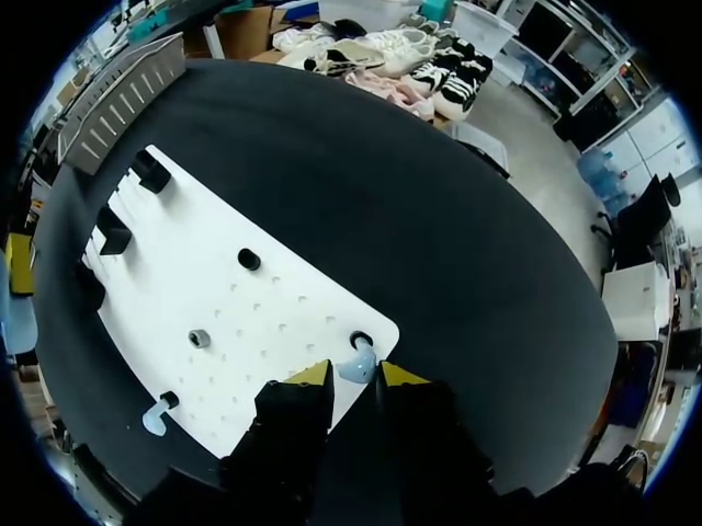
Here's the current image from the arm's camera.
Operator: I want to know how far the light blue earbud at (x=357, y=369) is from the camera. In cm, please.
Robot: Around 9.7 centimeters
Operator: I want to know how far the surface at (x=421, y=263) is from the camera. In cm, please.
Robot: Around 15.1 centimeters
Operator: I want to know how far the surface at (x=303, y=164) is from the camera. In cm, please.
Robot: Around 15.4 centimeters
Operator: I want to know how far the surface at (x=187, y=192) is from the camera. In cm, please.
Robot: Around 13.5 centimeters
